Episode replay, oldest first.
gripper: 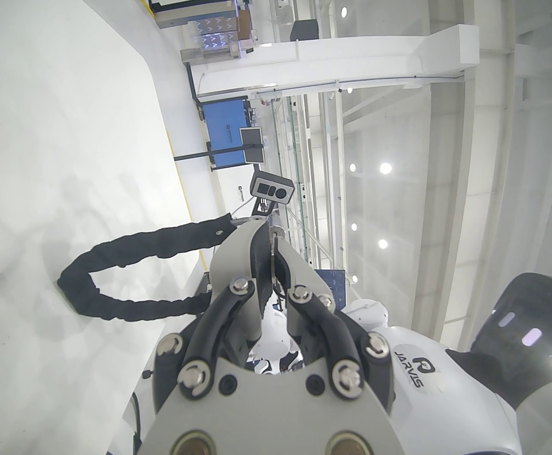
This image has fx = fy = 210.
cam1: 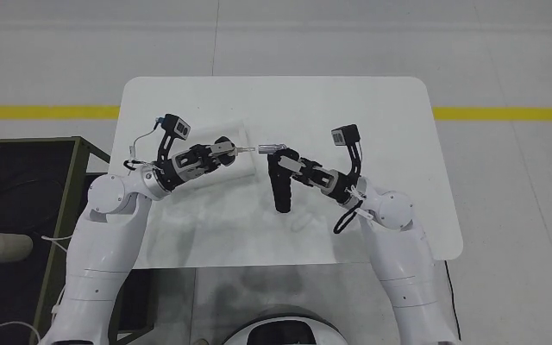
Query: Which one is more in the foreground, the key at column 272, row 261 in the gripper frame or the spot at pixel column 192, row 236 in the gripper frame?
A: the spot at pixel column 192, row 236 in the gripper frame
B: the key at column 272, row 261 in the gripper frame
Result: B
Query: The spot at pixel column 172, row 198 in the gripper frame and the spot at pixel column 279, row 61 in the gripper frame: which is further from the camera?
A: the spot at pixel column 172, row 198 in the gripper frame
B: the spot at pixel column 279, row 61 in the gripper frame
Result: B
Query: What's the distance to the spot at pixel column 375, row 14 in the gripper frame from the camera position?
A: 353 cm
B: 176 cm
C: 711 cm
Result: A
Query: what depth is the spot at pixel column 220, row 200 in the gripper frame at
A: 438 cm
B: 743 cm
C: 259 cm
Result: A
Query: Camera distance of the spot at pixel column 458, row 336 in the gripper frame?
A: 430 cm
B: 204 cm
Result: A
